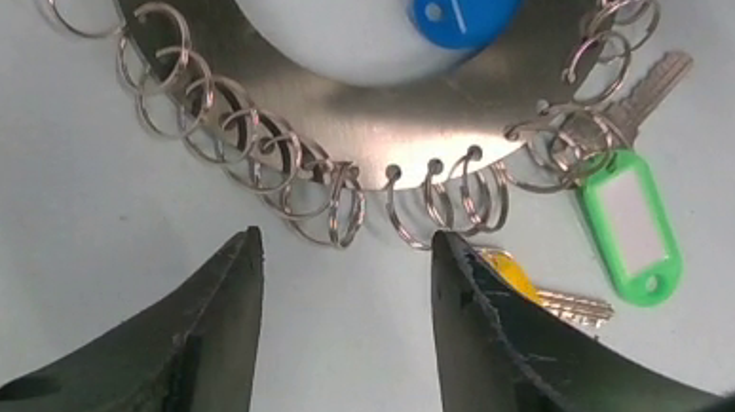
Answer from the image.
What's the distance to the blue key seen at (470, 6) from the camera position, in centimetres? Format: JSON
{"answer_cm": 20.4}
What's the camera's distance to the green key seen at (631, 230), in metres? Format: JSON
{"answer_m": 0.217}
